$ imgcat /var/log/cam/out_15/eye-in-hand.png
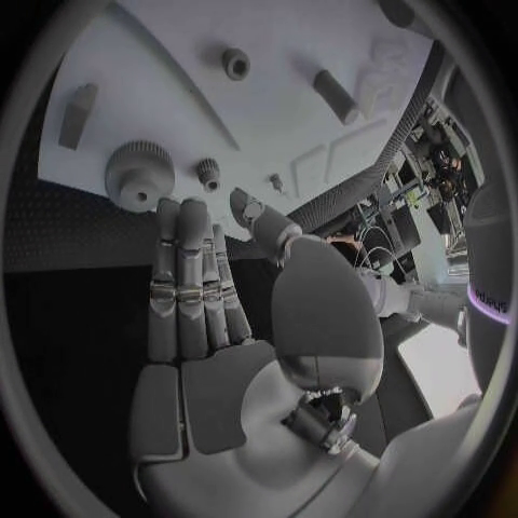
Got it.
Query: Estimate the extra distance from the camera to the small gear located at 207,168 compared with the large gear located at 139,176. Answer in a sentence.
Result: The small gear located at 207,168 is 4.4cm farther back.
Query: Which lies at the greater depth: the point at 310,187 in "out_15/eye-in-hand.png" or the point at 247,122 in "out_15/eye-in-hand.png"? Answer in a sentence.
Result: The point at 310,187 in "out_15/eye-in-hand.png" is deeper.
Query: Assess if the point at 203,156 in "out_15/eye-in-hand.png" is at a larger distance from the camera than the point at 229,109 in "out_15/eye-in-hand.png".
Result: yes
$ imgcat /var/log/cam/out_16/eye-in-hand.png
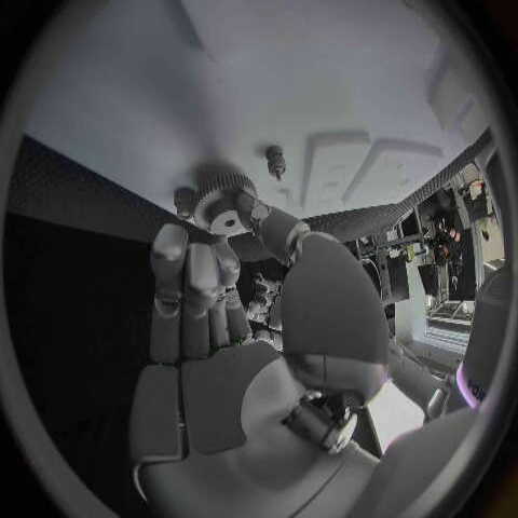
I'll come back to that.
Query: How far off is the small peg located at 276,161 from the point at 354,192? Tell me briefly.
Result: Approximately 13.0cm.
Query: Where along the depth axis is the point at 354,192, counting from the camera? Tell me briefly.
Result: Looks like 15.6cm.
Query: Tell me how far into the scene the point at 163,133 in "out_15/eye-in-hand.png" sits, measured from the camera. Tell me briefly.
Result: Looks like 8.0cm.
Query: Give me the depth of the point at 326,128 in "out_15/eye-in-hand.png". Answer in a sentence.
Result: The camera is 13.5cm from the point at 326,128 in "out_15/eye-in-hand.png".
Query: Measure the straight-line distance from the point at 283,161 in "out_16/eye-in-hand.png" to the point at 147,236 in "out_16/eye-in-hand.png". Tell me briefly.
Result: Somewhere around 23.4cm.
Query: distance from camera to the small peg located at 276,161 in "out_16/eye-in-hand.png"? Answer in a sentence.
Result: It's roughly 9.6cm from the lens.
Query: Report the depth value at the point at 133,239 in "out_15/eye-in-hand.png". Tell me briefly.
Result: Roughly 15.7cm.
